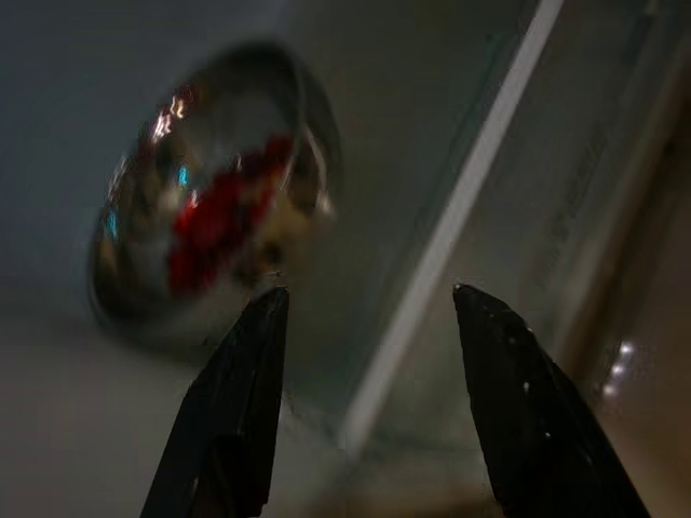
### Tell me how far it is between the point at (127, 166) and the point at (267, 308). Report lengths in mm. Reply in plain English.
The Euclidean distance from the point at (127, 166) to the point at (267, 308) measures 234 mm.

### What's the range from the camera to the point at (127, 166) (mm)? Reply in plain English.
From where the picture was taken, the point at (127, 166) is about 281 mm away.

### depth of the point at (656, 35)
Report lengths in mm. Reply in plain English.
The point at (656, 35) has a depth from the camera of 458 mm.

